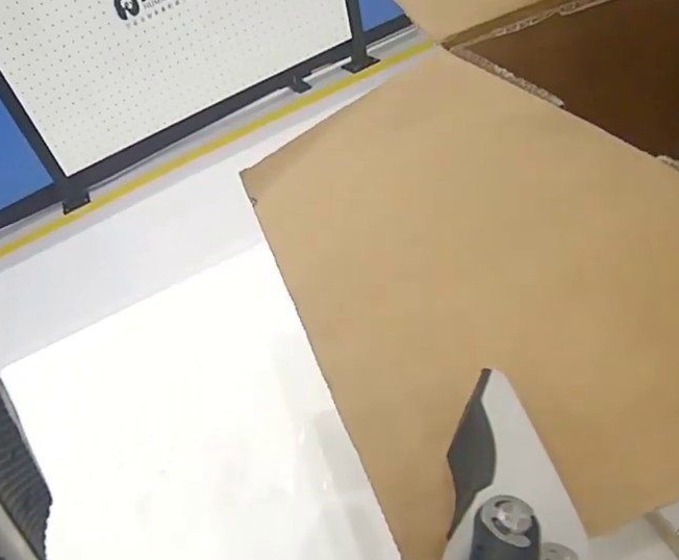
Point [154, 354] — depth?
388 millimetres

If I drew a straight line from point [122, 109] to point [435, 380], how long would it be?
2360 millimetres

In terms of distance to the camera, which is greater: point [115, 33] or point [178, 291]?
point [115, 33]

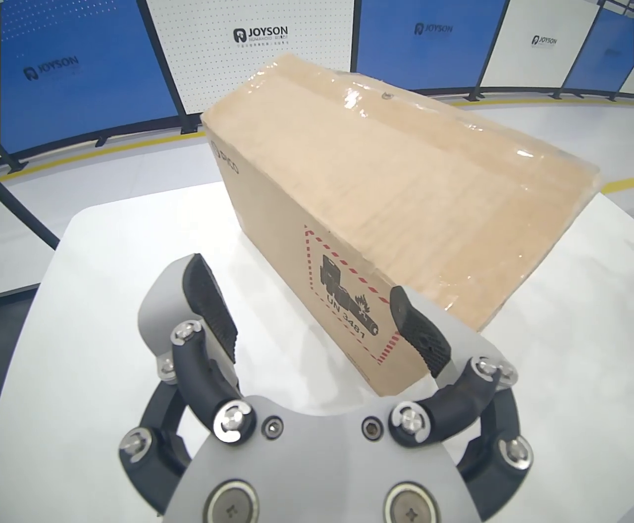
Point [109, 259] — depth?
335 millimetres

If I drew a straight line from point [510, 254] to point [496, 323], how long would it be?
193 millimetres

In terms of distance to the camera, which is greater: point [510, 254] or point [560, 420]?
point [560, 420]

